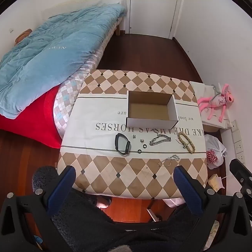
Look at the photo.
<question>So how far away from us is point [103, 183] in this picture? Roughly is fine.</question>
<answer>~35 cm</answer>
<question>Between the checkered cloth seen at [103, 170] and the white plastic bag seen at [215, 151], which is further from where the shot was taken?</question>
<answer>the white plastic bag</answer>
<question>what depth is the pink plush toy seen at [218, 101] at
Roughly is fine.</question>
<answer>~75 cm</answer>
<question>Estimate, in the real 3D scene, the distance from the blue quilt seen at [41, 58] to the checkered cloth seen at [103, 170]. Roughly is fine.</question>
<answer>~56 cm</answer>
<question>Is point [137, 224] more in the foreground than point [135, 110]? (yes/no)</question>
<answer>yes</answer>
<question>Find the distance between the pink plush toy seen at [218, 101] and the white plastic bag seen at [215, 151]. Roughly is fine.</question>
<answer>~41 cm</answer>
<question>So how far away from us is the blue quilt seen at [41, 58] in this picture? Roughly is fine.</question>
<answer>~38 cm</answer>
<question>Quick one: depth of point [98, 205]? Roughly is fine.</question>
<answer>~58 cm</answer>
